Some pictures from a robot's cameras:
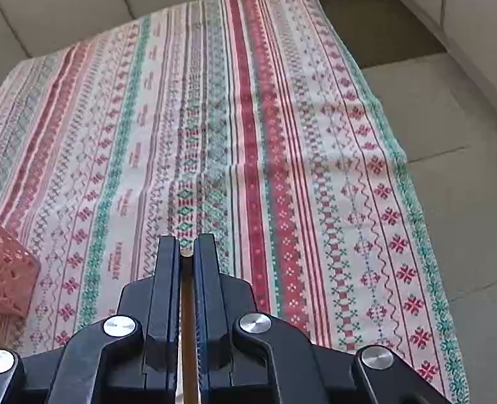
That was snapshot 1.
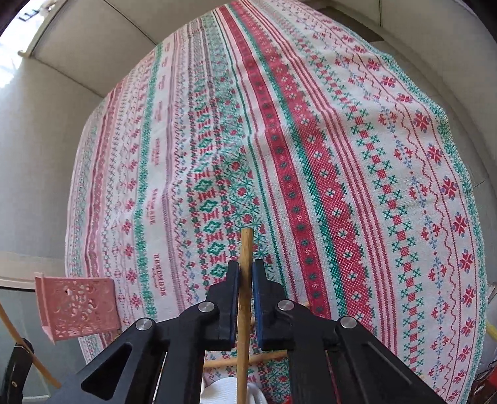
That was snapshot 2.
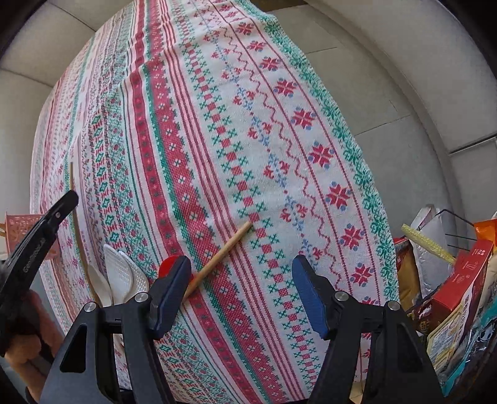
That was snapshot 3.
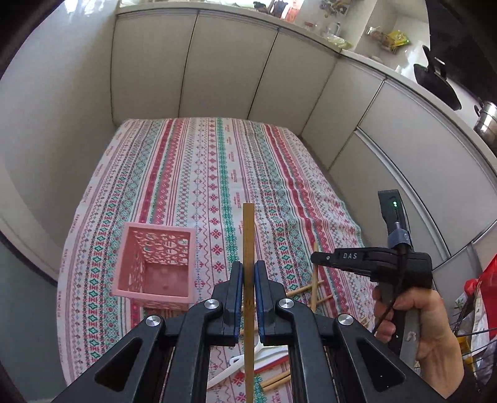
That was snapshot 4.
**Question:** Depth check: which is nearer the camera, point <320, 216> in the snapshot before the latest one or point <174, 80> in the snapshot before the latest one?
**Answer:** Point <320, 216> in the snapshot before the latest one.

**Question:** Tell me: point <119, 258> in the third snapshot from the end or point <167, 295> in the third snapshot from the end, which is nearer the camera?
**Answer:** Point <167, 295> in the third snapshot from the end.

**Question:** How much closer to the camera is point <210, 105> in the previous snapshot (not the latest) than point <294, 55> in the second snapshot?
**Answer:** 1.5 inches.

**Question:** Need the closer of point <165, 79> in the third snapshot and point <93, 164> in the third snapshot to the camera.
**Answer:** Point <165, 79> in the third snapshot.

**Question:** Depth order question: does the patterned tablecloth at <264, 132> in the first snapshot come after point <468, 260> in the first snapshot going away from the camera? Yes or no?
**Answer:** No.

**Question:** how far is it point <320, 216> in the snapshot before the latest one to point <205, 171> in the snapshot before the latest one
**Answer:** 3.3 inches.

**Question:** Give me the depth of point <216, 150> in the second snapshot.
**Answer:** 6.9 inches.

